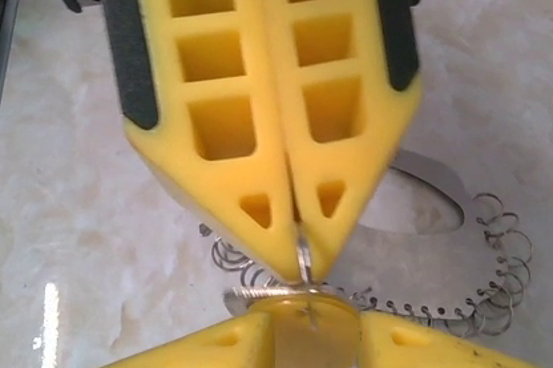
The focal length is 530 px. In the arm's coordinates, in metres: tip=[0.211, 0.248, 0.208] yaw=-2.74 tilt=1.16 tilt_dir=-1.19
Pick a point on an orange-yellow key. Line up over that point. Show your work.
Orange-yellow key: at (315, 347)
Spot straight below the gripper: (318, 338)
Error right in the picture ~ 0.000 m
Error up in the picture ~ 0.000 m
Picture right, in the arm's axes = (cos(yaw), sin(yaw)) = (cos(-2.74), sin(-2.74)) = (-0.920, -0.391)
Picture up, in the arm's axes = (-sin(yaw), cos(yaw)) = (0.391, -0.920)
Move = error right * picture right + error up * picture up = 0.000 * (-0.920, -0.391) + 0.000 * (0.391, -0.920) = (0.000, 0.000) m
Goal = tip + move = (0.211, 0.248) + (0.000, 0.000) = (0.211, 0.248) m
Length of the move = sqrt(0.000**2 + 0.000**2) = 0.000 m
Lined up already (within 0.02 m)? 0.000 < 0.02, so yes
